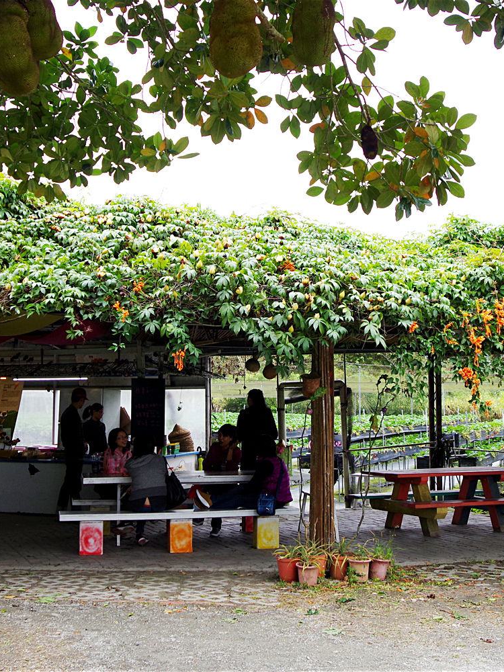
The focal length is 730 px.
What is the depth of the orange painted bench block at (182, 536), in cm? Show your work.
Opposite edges: (180, 519), (180, 552)
Physical span ≈ 35.3 cm
Span in pixels = 552 − 519 = 33 px
Depth = focal length × physical span / span in pixels = 730 × 35.3 / 33 = 780.9 cm
